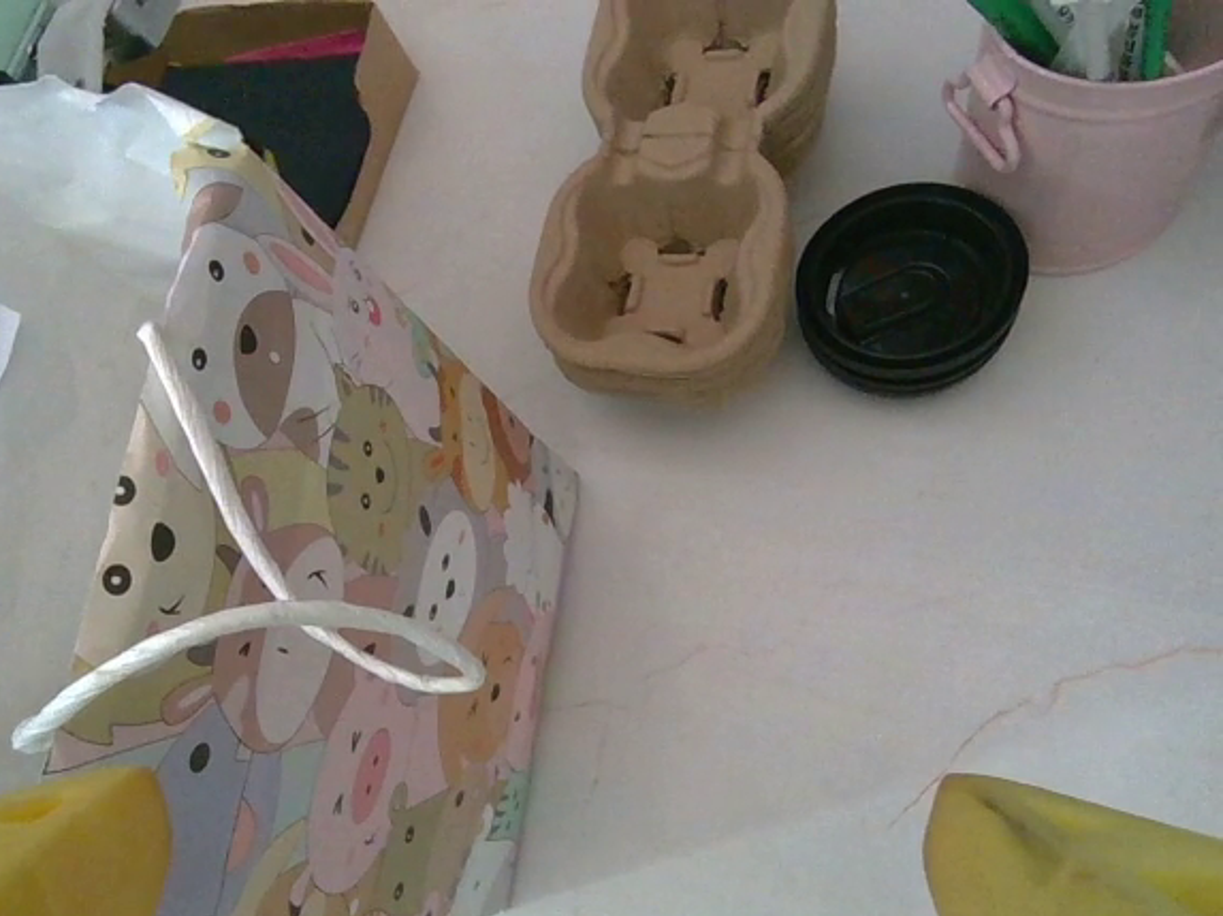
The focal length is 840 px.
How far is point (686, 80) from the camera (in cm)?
41.1
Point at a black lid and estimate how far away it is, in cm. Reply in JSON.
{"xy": [912, 278], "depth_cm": 36.5}
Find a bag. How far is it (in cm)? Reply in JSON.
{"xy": [348, 806], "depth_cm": 23.2}
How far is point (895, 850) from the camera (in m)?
0.329
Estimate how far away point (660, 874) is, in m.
0.356
